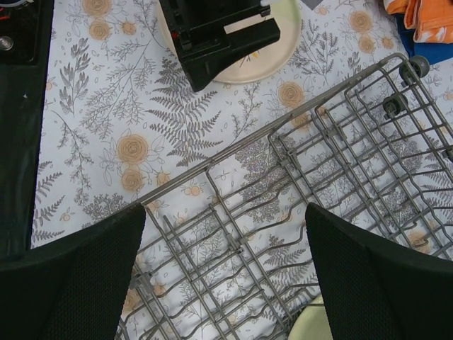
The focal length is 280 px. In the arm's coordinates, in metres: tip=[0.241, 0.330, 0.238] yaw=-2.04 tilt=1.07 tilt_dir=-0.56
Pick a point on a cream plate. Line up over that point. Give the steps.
Cream plate: pixel (263, 63)
Spot straight below the gripper: (199, 218)
Gap right in the picture ≈ 0.088 m
Gap up in the picture ≈ 0.226 m
Picture right, in the arm's axes = (cos(yaw), sin(yaw)) = (cos(-2.04), sin(-2.04)) = (-0.452, -0.892)
Picture up, in the arm's axes = (-sin(yaw), cos(yaw)) = (0.892, -0.452)
Move = gap right × picture right + gap up × picture up = 0.088 × (-0.452, -0.892) + 0.226 × (0.892, -0.452) = (0.162, -0.181) m
Goal = tip + move = (0.241, 0.330) + (0.162, -0.181) = (0.403, 0.149) m
Length of the move = √(0.162² + (-0.181)²) = 0.243 m
Lined up before moving (within 0.02 m)? 0.243 ≥ 0.02, so no
